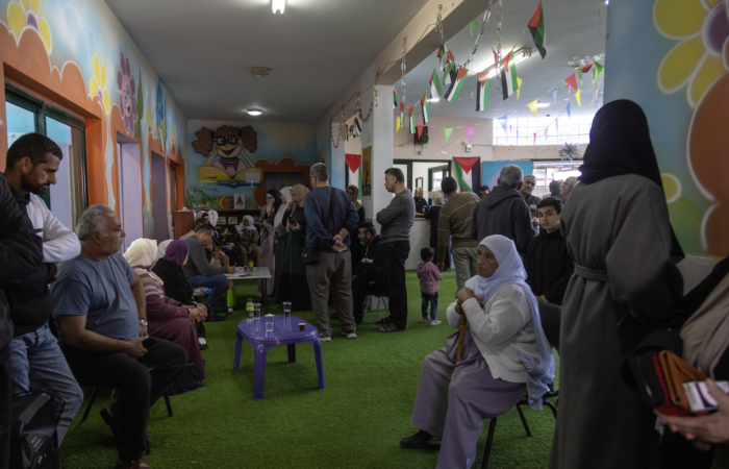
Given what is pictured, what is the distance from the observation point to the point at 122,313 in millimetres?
2395

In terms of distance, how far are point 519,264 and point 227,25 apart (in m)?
4.34

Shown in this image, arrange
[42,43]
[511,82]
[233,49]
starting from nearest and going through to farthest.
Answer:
1. [42,43]
2. [511,82]
3. [233,49]

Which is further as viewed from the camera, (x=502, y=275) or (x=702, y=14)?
(x=502, y=275)

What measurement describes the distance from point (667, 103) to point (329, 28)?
4092 mm

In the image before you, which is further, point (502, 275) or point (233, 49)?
point (233, 49)

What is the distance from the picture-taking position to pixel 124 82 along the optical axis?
488 cm

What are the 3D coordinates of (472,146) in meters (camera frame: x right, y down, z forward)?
(2.90, -2.36, 11.81)

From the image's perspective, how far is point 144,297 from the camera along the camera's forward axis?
2822 millimetres

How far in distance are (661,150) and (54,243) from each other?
256cm

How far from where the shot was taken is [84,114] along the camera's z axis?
3783 millimetres

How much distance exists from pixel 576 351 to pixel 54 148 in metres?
2.39

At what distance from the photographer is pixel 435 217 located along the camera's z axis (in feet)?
26.1

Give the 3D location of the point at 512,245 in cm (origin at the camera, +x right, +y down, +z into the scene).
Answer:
(76, 6, 225)

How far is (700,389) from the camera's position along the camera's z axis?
3.13 feet

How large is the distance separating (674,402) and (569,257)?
2016mm

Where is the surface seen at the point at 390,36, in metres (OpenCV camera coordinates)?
(0.31, -2.38, 5.31)

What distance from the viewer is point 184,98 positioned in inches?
331

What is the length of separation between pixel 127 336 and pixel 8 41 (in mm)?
1735

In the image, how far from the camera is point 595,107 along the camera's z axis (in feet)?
31.4

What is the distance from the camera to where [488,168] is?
38.8 ft

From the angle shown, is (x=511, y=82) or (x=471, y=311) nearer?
(x=471, y=311)

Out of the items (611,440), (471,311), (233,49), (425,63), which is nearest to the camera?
(611,440)
